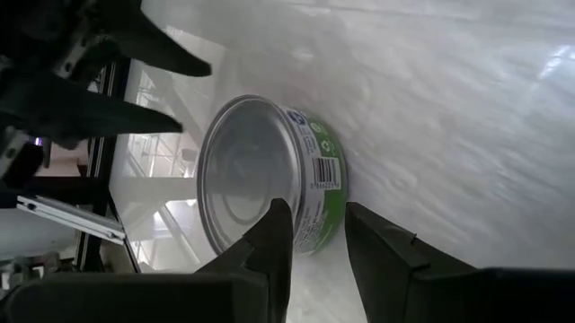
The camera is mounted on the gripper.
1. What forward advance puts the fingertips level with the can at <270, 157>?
approx. 2.1 cm
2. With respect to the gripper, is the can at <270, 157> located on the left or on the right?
left
